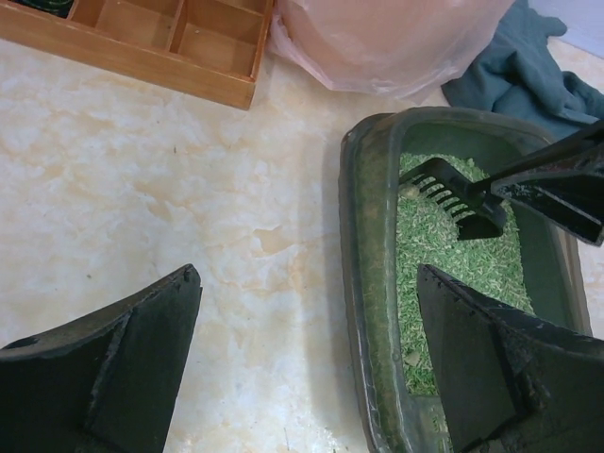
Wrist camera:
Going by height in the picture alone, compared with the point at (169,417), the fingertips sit higher.
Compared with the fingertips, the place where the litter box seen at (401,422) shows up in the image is lower.
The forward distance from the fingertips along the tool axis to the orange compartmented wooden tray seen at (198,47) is 13.1in.
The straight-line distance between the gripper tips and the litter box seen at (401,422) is 8.0in.
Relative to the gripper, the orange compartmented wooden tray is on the left.
